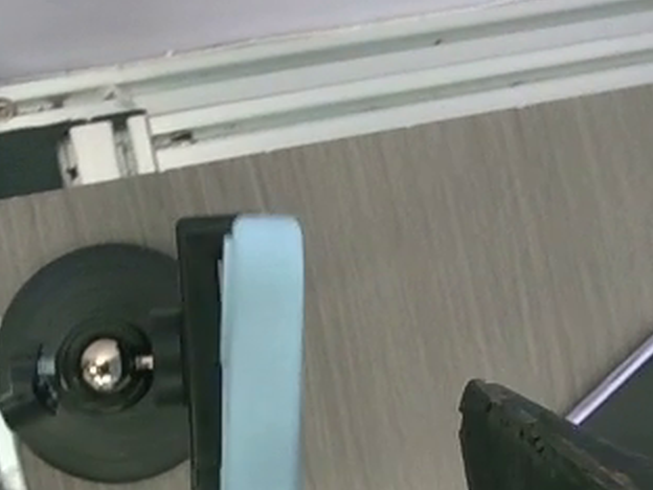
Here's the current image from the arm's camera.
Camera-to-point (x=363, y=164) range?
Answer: roughly 426 millimeters
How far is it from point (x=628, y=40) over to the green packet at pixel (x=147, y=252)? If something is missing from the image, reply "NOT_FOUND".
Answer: NOT_FOUND
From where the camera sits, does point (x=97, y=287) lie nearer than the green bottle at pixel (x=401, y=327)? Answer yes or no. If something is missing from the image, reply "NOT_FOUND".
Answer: NOT_FOUND
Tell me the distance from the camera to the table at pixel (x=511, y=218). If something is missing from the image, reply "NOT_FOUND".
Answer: roughly 438 millimeters
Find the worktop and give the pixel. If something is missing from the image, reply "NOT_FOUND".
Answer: (x=448, y=218)
